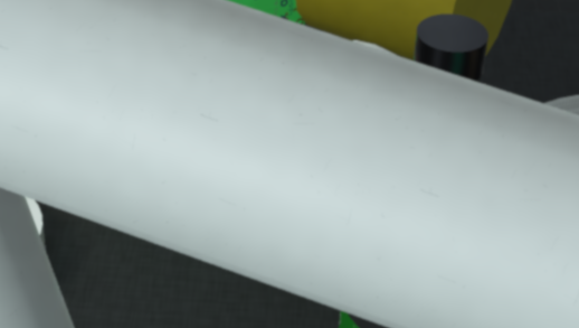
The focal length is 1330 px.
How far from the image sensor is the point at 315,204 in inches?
13.19

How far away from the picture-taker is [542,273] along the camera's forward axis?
32.5cm

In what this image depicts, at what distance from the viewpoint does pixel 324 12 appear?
0.916m

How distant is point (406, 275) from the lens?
1.101ft

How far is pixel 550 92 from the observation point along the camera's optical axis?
106.3 cm

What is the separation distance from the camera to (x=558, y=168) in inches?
13.03

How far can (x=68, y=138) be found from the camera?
348 millimetres

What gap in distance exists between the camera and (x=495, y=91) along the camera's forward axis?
0.357 metres

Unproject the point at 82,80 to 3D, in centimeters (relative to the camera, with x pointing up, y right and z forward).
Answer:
(2.2, -5.4, 34.5)

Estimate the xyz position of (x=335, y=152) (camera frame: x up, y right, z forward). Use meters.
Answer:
(0.003, 0.012, 0.334)

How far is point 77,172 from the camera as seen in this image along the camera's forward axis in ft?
1.153

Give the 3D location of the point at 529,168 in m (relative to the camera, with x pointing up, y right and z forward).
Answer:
(-0.001, 0.060, 0.331)
